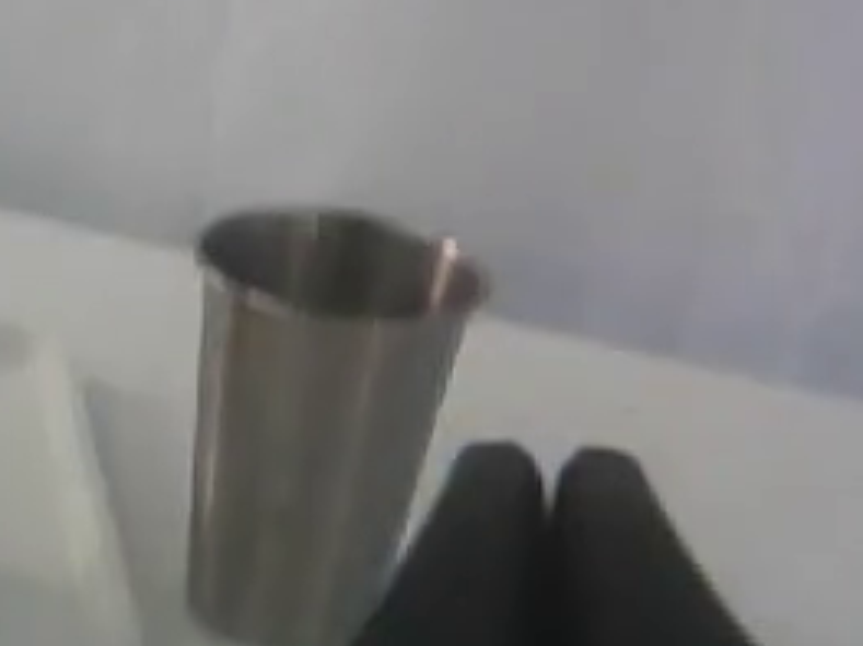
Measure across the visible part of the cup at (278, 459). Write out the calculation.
Physical span ≈ 13.4 cm
Opposite edges: (220, 635), (360, 215)
Span in pixels = √((360 − 220)² + (635 − 215)²) = 443 px
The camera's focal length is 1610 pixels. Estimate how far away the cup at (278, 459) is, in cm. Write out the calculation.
Distance = focal length × physical span / span in pixels = 1610 × 13.4 / 443 = 48.7 cm
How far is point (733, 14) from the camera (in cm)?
72.9
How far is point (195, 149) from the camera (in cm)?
76.8
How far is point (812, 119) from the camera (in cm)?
74.3
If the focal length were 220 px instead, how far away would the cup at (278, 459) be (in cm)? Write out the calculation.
Distance = focal length × physical span / span in pixels = 220 × 13.4 / 443 = 6.7 cm
